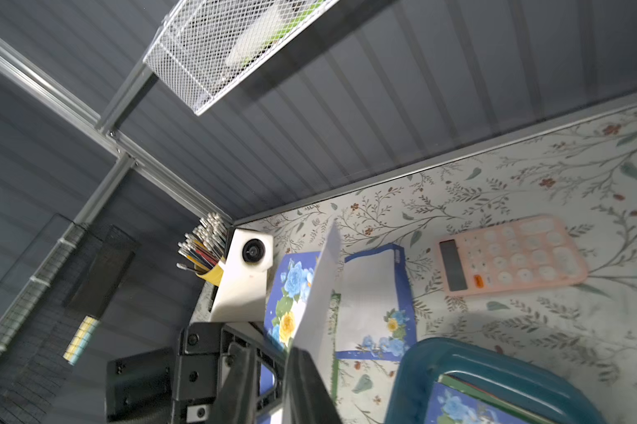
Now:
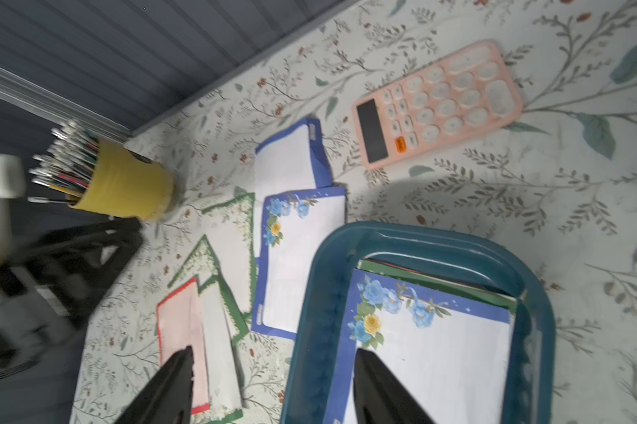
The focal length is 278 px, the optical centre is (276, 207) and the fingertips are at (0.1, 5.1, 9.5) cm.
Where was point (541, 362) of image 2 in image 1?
out of view
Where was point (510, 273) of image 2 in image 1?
[590, 419]
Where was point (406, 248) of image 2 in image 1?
[486, 373]
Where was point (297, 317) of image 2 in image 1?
[382, 418]
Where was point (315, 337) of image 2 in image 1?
out of view
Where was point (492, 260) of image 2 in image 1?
[572, 402]
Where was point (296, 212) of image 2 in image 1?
[379, 320]
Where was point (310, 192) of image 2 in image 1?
[393, 304]
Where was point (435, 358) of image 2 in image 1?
out of view
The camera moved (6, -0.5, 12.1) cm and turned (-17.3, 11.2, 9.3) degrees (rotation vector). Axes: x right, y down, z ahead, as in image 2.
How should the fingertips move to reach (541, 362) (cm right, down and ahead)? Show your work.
Match in image 1: out of view, so can't triangulate
Depth ≈ 16.2 cm
Right of the camera ≈ 15.5 cm
Down from the camera ≈ 8.4 cm
From the fingertips = (right, down, depth) - fingertips = (15.5, 8.4, 16.2) - (0.1, 5.1, 9.5) = (15.4, 3.3, 6.7) cm
Between the fingers? no
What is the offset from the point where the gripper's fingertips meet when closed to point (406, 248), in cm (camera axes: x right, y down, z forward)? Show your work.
Match in image 1: (486, 373)
Lens distortion: small, but non-square pixels can throw off triangulation
Depth ≈ 26.7 cm
Right of the camera ≈ 12.5 cm
Down from the camera ≈ 3.7 cm
From the fingertips = (right, down, depth) - fingertips = (12.5, 3.7, 26.7) - (0.1, 5.1, 9.5) = (12.4, -1.4, 17.2) cm
Between the fingers? no
